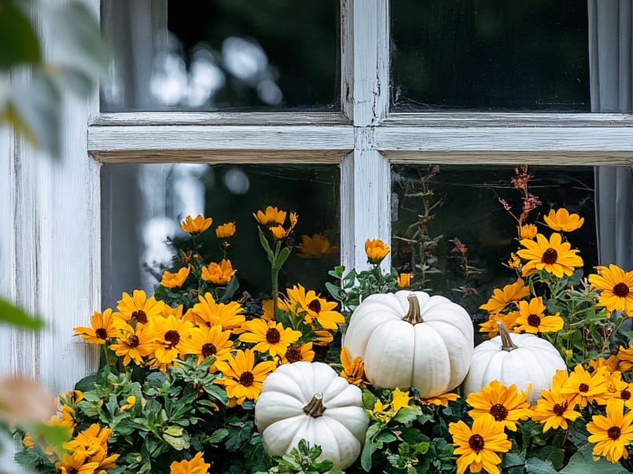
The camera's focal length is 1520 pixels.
1. At what distance from the camera does the white pumpkin seen at (411, 341) appear? Answer in m. Format: JSON
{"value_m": 1.92}
2. If I'm looking through this camera, how far away is point (161, 214)? Answer in m. Format: JSON
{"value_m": 2.19}
3. Let me know the depth of point (121, 190). Answer in m. Format: JSON
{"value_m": 2.18}
4. Compute the depth of point (194, 0) in camera coordinates. Answer in m. Format: JSON
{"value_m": 2.20}
5. Please report the distance between the lens and point (76, 244). Answer in m. Format: JSON
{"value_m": 2.11}
